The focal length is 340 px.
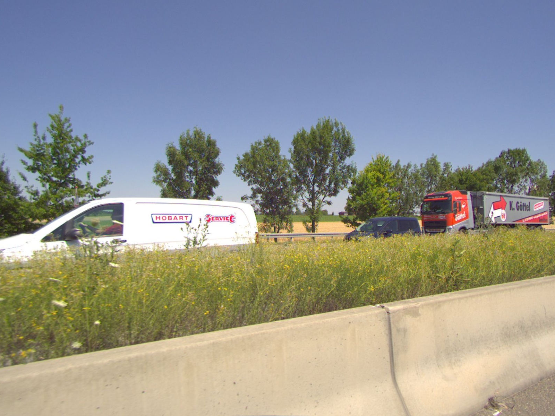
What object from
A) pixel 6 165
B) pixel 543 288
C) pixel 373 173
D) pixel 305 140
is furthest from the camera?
pixel 373 173

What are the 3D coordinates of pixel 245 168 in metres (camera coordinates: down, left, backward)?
(-3.30, 2.76, -29.55)

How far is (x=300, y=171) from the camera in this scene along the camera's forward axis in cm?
3215

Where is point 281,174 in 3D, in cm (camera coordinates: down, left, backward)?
(-251, -31, -2681)

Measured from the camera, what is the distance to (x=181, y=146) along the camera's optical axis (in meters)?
24.9

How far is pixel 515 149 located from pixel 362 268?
54062mm

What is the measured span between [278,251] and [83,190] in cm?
2038

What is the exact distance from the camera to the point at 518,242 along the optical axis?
5464 mm

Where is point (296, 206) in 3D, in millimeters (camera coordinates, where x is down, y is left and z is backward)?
(-99, -1616, -28923)

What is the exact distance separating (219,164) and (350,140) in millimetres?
12616

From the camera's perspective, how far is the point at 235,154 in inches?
1225

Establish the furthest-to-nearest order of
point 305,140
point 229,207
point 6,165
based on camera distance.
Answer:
point 305,140 → point 6,165 → point 229,207

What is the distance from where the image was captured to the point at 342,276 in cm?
295

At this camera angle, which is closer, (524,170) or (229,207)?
(229,207)

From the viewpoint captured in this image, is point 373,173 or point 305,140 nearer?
point 305,140

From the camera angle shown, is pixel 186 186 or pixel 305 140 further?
pixel 305 140

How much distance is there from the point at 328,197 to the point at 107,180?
18.4 m

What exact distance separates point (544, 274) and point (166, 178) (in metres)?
24.0

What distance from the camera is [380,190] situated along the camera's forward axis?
34016 mm

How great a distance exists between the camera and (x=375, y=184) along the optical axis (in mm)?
33763

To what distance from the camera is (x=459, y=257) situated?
355cm

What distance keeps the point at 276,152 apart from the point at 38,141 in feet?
53.7

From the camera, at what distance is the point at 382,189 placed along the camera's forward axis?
1338 inches
